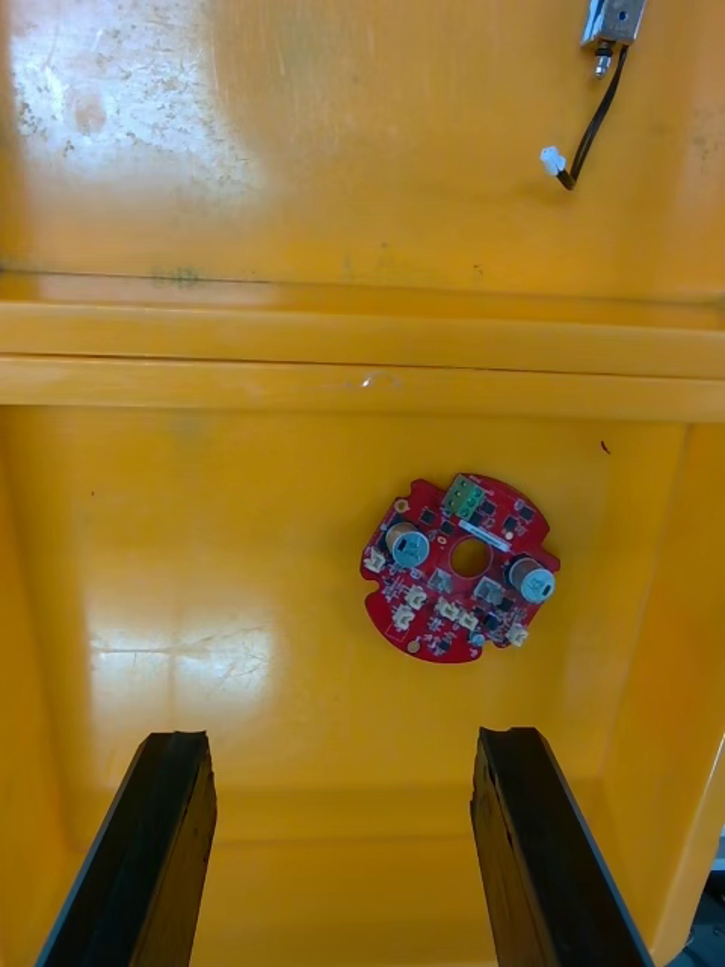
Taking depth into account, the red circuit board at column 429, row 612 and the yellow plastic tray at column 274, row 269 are 165 millimeters apart.
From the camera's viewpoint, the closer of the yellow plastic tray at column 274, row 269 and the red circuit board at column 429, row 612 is the yellow plastic tray.
